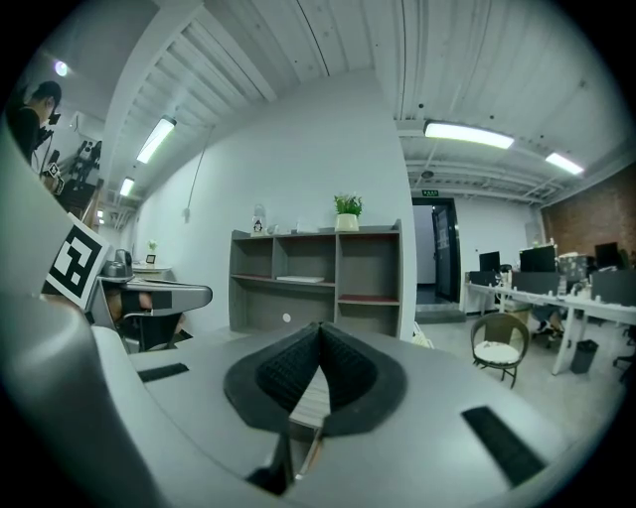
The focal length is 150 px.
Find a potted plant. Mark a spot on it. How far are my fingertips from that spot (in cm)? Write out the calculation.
Where the fingertips would meet: pixel (310, 321), depth ≈ 10.7 cm
Potted plant: pixel (348, 205), depth ≈ 59.7 cm
Ahead = object depth - fingertip depth = 59.7 - 10.7 = 49.0 cm
Right of the fingertips ≈ 12.6 cm
Down from the fingertips ≈ -23.9 cm
Straight-line distance = √(ahead² + right² + down²) = √(49.0² + 12.6² + (-23.9)²) = 56.0 cm
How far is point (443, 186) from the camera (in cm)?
244.2
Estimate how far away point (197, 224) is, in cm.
114.5
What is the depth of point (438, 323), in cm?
221.6
